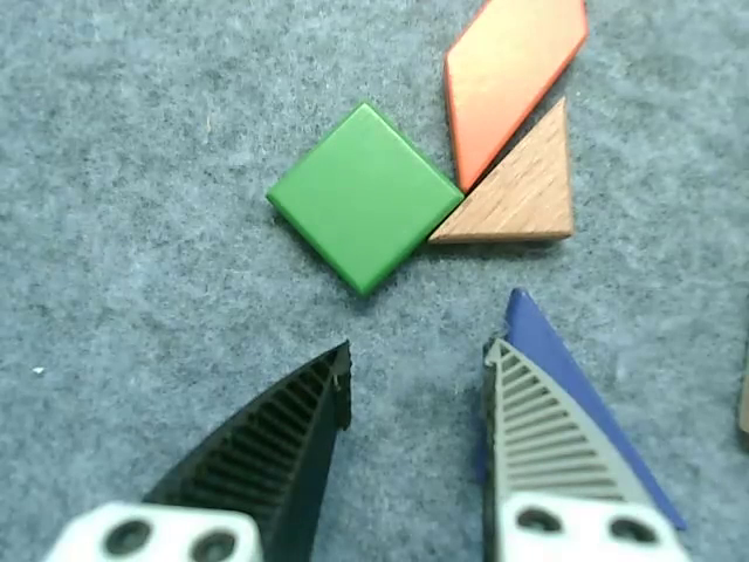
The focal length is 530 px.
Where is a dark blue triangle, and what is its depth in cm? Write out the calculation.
Location: (550, 353)
Endpoints: (508, 304), (680, 529)
Size in pixels = √((680 - 508)² + (529 - 304)²) = 283 px
Actual size ≈ 6.4 cm
Distance from the camera = focal length × actual size / size in pixels = 530 × 6.4 / 283 = 12.0 cm
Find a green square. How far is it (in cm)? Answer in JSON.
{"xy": [364, 194], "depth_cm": 12.8}
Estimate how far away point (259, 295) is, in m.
0.136
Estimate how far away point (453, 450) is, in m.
0.131
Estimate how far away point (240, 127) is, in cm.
14.0
